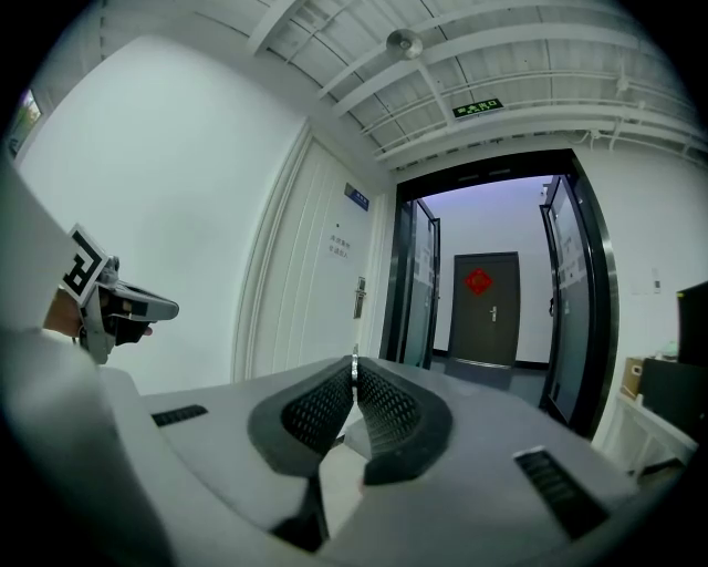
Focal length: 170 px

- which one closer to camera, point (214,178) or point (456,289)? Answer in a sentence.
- In this photo, of point (214,178) and point (456,289), the one closer to the camera is point (214,178).
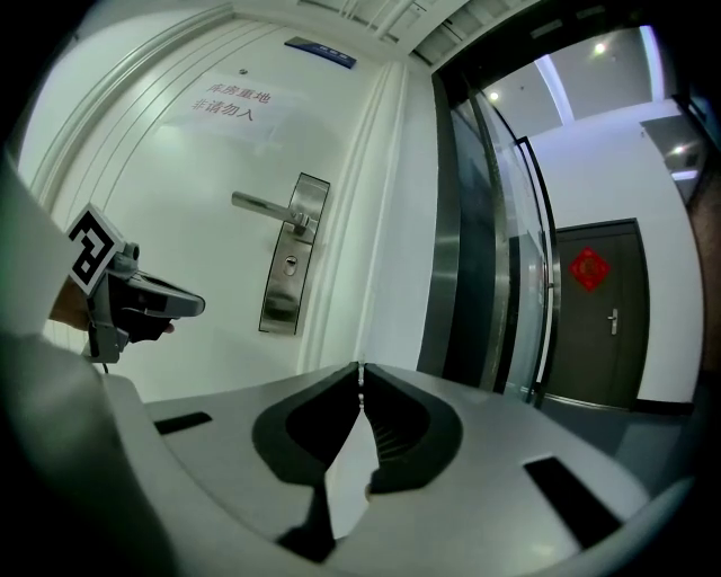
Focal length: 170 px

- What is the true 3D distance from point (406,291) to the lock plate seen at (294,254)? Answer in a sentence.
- The 3D distance between point (406,291) and the lock plate seen at (294,254) comes to 0.25 meters.
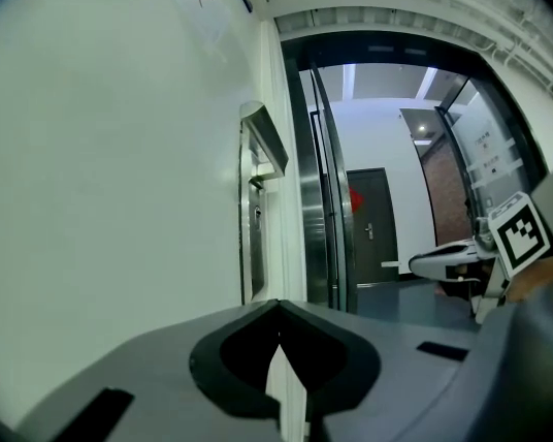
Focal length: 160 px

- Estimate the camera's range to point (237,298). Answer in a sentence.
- From where the picture was taken, point (237,298) is about 0.18 meters away.
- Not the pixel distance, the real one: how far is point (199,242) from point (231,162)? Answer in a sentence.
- The direct distance between point (199,242) and point (231,162) works out to 0.12 meters.
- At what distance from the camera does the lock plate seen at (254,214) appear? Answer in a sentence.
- From the lens, the lock plate seen at (254,214) is about 0.23 meters away.
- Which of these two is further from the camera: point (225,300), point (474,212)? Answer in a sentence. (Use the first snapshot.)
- As for point (225,300) and point (474,212), the farther away is point (474,212).
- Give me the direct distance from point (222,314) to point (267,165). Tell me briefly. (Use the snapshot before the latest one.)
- Between point (222,314) and point (267,165), the distance is 0.31 meters.
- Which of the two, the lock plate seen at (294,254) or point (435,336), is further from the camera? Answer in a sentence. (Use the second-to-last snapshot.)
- Of the lock plate seen at (294,254) and point (435,336), the one sitting further away is point (435,336).
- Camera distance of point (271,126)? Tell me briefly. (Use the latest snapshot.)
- Looking through the camera, point (271,126) is about 0.15 meters away.
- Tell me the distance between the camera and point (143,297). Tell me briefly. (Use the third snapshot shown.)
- The distance between the lens and point (143,297) is 0.08 meters.
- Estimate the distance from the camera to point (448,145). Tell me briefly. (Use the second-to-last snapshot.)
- From the lens, point (448,145) is about 0.45 meters away.
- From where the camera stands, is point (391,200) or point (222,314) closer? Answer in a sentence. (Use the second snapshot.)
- Between point (222,314) and point (391,200), the nearer to the camera turns out to be point (222,314).
